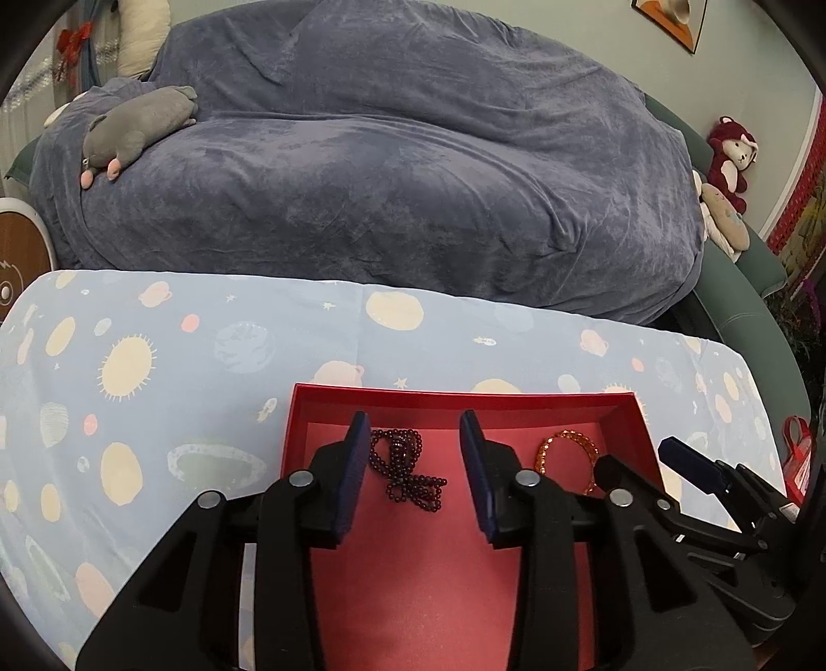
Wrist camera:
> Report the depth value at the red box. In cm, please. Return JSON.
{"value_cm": 14.0}
